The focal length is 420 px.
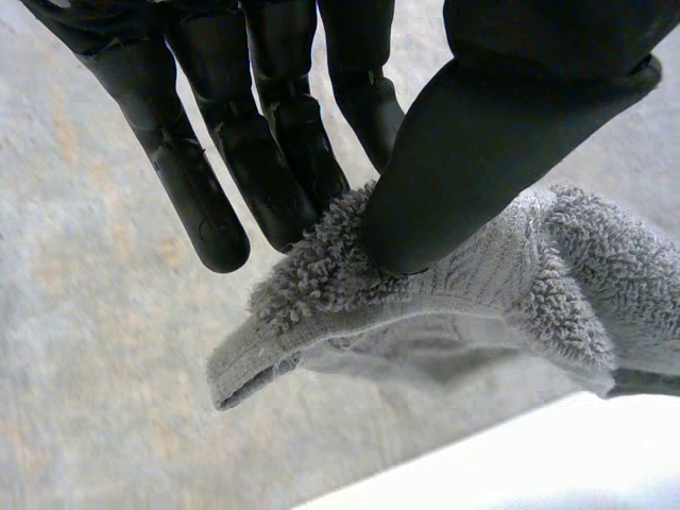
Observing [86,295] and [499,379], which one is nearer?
[86,295]

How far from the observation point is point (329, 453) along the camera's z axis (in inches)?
24.72

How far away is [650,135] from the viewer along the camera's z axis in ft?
2.92

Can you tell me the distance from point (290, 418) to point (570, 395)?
1.698 ft

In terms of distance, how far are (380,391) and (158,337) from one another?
342 mm

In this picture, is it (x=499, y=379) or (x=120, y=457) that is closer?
(x=120, y=457)

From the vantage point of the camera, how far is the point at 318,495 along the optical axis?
61.6 cm

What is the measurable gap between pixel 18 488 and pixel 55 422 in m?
0.08

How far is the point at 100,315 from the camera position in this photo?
555 mm

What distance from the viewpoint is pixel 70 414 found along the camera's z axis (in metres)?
0.53

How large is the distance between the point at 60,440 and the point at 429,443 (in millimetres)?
530

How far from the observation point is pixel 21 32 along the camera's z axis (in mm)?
562

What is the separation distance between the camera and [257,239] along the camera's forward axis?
2.053 feet

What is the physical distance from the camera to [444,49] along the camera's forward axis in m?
0.75

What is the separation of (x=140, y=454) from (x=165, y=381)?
3.84 inches

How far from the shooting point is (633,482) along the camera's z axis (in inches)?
19.41

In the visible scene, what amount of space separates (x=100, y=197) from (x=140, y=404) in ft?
0.94

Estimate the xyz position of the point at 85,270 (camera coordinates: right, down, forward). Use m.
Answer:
(-0.342, 0.016, 0.555)

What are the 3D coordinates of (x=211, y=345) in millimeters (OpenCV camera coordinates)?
(-184, 124, 593)

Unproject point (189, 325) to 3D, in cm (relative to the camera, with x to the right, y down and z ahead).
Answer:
(-21.3, 9.5, 58.6)

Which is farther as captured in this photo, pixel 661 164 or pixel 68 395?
pixel 661 164
